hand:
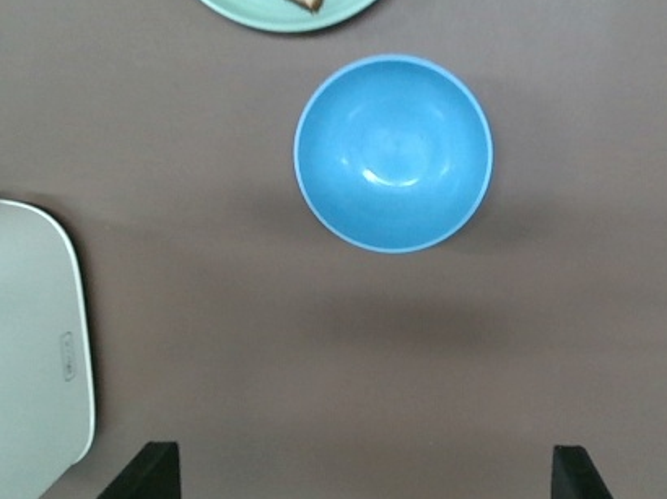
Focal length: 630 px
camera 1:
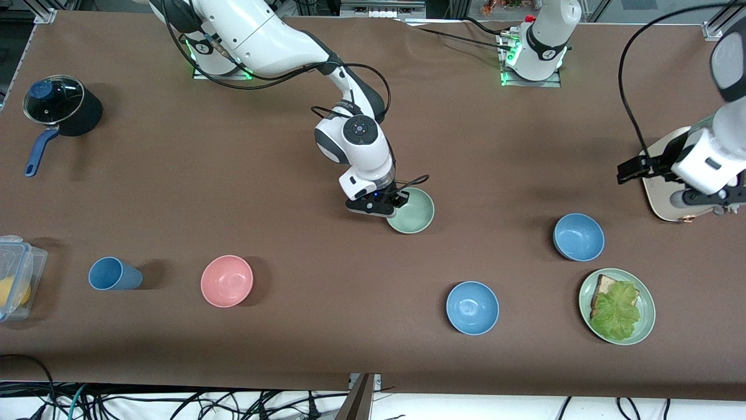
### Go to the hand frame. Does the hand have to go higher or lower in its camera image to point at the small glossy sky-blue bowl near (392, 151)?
up

